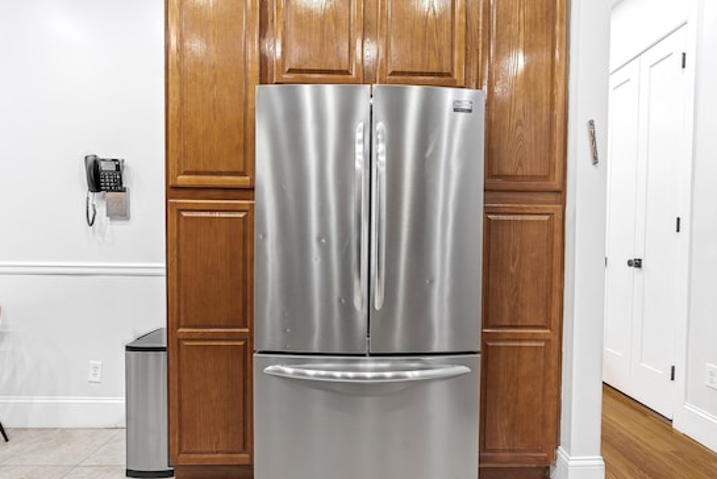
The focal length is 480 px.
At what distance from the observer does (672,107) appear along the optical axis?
9.90 feet

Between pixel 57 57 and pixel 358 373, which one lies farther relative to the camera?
pixel 57 57

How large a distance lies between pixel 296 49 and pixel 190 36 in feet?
1.53

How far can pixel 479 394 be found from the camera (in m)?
1.99

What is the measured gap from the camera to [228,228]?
7.09ft

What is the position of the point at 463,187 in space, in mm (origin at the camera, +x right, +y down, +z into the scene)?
(417, -205, 1910)

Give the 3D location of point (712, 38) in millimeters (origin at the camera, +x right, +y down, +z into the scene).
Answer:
(1985, -1124, 2691)

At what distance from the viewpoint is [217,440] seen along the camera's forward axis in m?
2.16

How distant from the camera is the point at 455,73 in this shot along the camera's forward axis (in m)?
2.17

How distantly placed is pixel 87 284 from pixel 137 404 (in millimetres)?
977

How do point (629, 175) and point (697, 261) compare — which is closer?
point (697, 261)

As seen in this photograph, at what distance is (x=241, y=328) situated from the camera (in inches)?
85.2

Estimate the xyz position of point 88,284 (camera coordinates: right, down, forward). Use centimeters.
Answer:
(-160, 27, 291)

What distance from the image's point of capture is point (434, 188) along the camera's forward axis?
1898 millimetres

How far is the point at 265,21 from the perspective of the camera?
2.21 m

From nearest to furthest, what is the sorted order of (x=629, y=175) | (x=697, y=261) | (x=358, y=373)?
1. (x=358, y=373)
2. (x=697, y=261)
3. (x=629, y=175)

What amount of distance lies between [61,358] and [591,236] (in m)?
3.00

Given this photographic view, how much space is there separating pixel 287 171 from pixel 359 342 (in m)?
0.73

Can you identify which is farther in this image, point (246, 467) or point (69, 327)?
point (69, 327)

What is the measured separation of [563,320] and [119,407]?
2556 millimetres

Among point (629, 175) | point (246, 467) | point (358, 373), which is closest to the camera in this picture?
point (358, 373)

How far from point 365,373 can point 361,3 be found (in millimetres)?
1578

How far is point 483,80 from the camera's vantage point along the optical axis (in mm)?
2201
